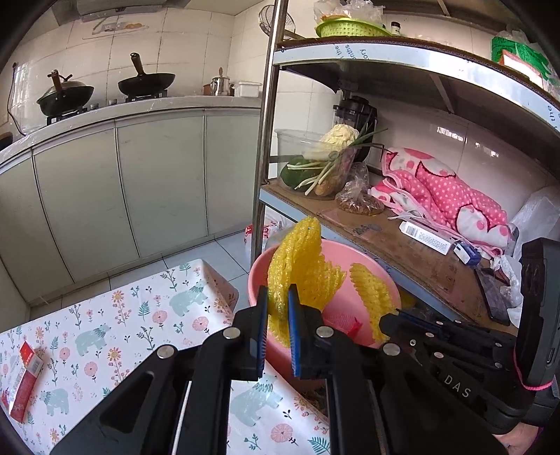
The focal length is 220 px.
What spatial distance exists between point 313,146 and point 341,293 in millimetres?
322

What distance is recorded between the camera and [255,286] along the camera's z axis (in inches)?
11.00

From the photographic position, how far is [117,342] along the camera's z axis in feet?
0.646

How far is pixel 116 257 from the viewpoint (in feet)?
2.654

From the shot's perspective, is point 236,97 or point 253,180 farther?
point 253,180

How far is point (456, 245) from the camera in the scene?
37.3 centimetres

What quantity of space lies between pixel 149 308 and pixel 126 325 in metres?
0.045

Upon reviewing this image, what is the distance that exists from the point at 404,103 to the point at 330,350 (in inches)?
30.70

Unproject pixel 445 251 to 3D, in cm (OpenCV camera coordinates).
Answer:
(35.7, 2.9, 35.9)

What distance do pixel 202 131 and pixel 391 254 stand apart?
0.878 meters

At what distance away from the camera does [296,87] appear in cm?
84.3

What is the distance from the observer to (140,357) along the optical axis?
0.193 metres

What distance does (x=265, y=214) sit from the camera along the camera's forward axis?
1.185 metres

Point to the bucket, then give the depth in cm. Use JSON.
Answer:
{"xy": [259, 277], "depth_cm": 30.7}

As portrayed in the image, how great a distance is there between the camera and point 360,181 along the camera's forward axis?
1.691ft

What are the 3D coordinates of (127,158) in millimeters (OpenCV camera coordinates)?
(-602, -320, 662)

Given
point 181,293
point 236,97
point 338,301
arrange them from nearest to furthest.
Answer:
point 181,293 → point 338,301 → point 236,97

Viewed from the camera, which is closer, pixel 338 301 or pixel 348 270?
pixel 348 270

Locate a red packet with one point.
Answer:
(25, 378)
